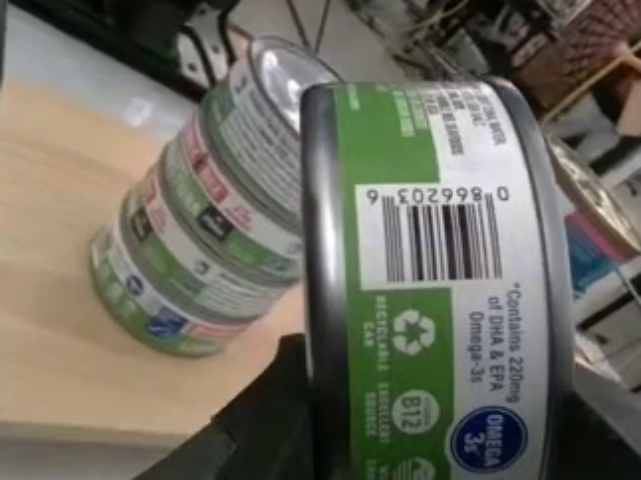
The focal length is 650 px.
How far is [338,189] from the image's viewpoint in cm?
8.8

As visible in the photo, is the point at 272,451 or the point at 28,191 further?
the point at 28,191

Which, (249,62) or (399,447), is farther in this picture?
(249,62)

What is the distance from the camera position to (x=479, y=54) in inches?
182.08

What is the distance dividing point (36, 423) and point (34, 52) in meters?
0.30

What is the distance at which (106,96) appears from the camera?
0.48 metres

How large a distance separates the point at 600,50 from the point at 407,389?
4833 millimetres

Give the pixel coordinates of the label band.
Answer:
(433, 316)

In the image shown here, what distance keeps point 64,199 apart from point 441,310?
10.89 inches

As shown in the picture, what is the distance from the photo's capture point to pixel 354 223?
0.285 feet

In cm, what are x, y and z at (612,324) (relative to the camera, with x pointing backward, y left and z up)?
(-331.5, -157.2, -45.3)

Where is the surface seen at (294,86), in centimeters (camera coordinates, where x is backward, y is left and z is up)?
(-24.8, 0.9, 5.9)

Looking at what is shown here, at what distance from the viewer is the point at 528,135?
9.3 cm

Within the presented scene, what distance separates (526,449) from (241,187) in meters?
0.18

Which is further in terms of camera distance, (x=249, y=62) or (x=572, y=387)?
(x=249, y=62)

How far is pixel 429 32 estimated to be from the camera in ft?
15.49

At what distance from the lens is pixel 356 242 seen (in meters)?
0.09

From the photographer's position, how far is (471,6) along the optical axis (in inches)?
179.36
